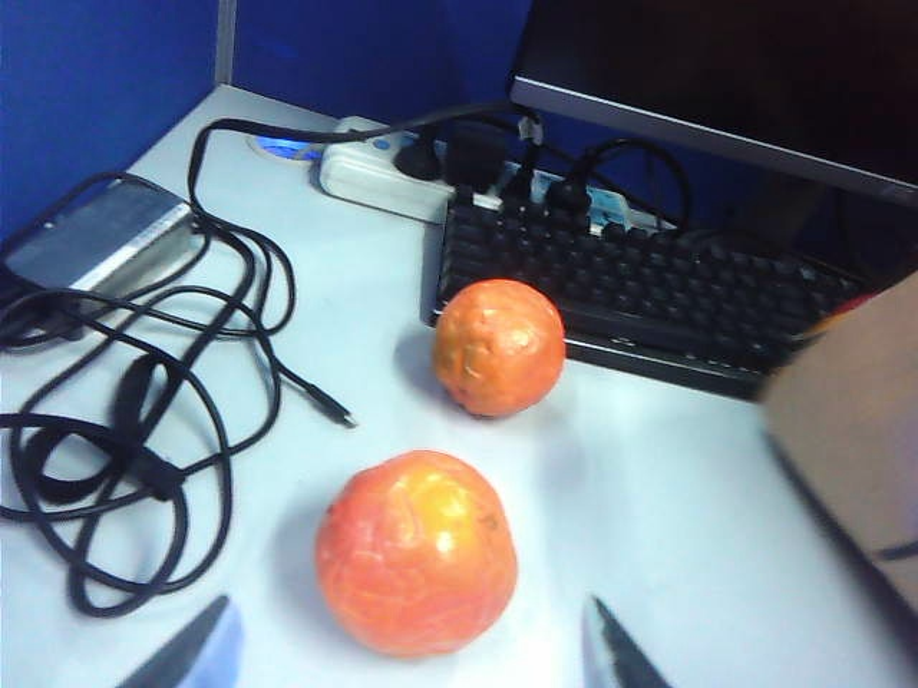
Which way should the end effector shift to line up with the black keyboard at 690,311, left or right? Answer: Right for the black keyboard at 690,311.
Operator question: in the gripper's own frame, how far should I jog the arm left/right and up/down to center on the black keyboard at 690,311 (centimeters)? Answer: Go 16.1 centimeters to the right and 12.4 centimeters down.
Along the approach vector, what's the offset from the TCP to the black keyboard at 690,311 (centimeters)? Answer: 35.3 centimeters.
